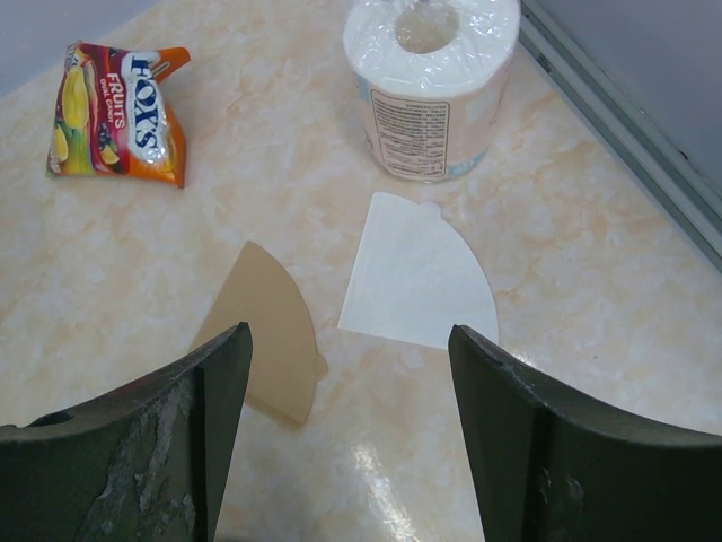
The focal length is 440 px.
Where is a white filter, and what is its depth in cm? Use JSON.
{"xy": [417, 285], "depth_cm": 33.7}
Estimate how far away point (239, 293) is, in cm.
36.4
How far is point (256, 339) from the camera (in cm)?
35.0
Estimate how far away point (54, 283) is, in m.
0.40
